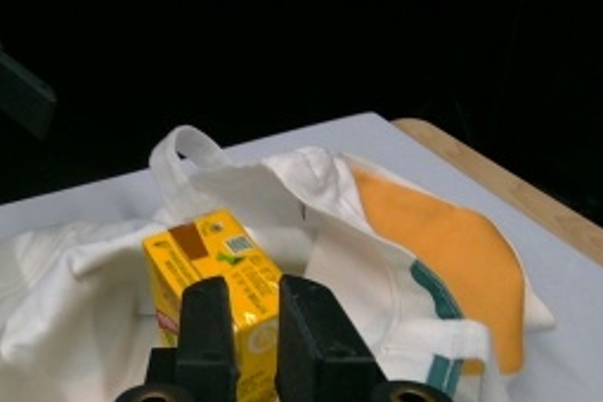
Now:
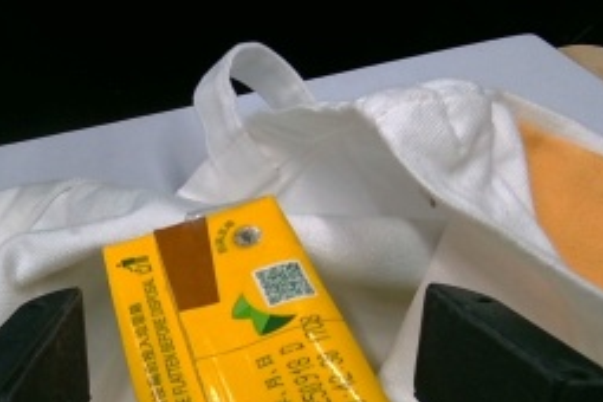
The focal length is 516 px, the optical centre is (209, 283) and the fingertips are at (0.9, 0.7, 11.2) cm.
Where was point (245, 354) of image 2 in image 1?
[225, 273]
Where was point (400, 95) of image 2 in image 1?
[284, 156]
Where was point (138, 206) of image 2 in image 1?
[140, 227]
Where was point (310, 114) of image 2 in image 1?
[235, 170]
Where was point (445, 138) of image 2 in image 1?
[310, 177]
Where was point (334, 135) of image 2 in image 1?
[249, 182]
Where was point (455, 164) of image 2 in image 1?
[317, 190]
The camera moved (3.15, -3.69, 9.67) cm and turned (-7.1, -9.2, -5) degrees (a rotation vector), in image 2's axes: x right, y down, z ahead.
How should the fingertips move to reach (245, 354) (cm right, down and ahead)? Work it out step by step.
Match in image 1: (225, 273)
Lens distortion: small
Without the rotation = (225, 273) rotated by (7.1, 9.2, 5) degrees = (313, 213)
Parallax in y = 213 - 354 = -141 px
Pixels from centre = 213 - 283 = -70 px
Depth = (focal length · move down - pixels from centre · move ahead) / parallax = (516 · (-3.69) - (-70) · 9.67) / (-141) = (-1904.04 - (-676.9)) / (-141) = -1227.14 / (-141) = 8.7 cm
Right of the camera = (x - centre x) · depth / focal length = (245 - 209) · 8.7 / 516 = 0.6 cm
Down from the camera = (y - centre y) · depth / focal length = (354 - 283) · 8.7 / 516 = 1.2 cm
From the fingertips = (right, down, depth) - fingertips = (0.6, 1.2, 8.7) - (0.9, 0.7, 11.2) = (-0.3, 0.5, -2.5) cm
Between the fingers? maybe
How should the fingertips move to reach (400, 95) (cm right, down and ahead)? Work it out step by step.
Match in image 1: (284, 156)
Lens distortion: small
Without the rotation = (284, 156) rotated by (7.1, 9.2, 5) degrees = (391, 90)
Parallax in x = 391 - 400 = -9 px, too small to triangulate
Depth by eye ≈ 13.6 cm
Right of the camera = (x - centre x) · depth / focal length = (400 - 209) · 13.6 / 516 = 5.0 cm
Down from the camera = (y - centre y) · depth / focal length = (95 - 283) · 13.6 / 516 = -5.0 cm
From the fingertips = (right, down, depth) - fingertips = (5.0, -5.0, 13.6) - (0.9, 0.7, 11.2) = (4.1, -5.7, 2.4) cm
Between the fingers? no
